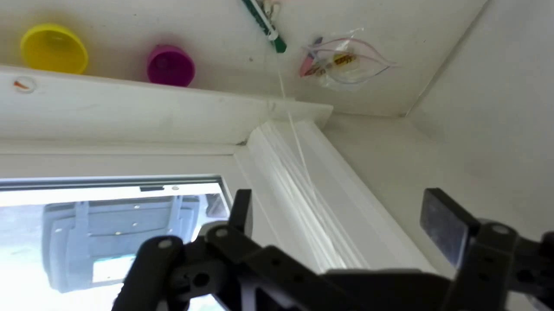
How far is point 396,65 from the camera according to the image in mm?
626

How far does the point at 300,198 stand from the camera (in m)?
0.380

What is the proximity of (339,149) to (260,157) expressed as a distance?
14.9 centimetres

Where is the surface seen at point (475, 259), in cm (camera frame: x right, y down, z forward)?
(5.7, 3.0, 9.2)

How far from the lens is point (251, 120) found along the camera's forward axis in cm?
46.9

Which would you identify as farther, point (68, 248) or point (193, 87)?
point (68, 248)

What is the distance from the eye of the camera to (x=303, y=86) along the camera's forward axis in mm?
569

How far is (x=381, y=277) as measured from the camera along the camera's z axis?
0.094 metres

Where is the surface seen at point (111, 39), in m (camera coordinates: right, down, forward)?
(-0.209, -0.147, 0.397)

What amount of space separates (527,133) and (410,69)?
0.235 m

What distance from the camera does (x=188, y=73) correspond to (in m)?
0.429

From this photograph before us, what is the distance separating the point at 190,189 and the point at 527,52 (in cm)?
61.1

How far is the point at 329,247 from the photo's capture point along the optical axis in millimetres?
335

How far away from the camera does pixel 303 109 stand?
1.651 ft

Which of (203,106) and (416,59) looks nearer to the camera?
(203,106)

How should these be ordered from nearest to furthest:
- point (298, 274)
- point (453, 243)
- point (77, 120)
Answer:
point (298, 274) → point (453, 243) → point (77, 120)

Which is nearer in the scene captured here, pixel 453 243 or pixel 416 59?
pixel 453 243

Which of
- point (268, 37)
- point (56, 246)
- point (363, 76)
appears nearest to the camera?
point (268, 37)

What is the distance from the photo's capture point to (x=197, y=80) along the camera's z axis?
1.575 ft

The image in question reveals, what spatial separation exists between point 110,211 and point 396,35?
4.234ft

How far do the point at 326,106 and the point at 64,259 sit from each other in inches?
58.14

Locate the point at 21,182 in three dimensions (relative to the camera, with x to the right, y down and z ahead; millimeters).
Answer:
(-263, 26, 326)

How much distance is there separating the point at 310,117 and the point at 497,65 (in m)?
0.381
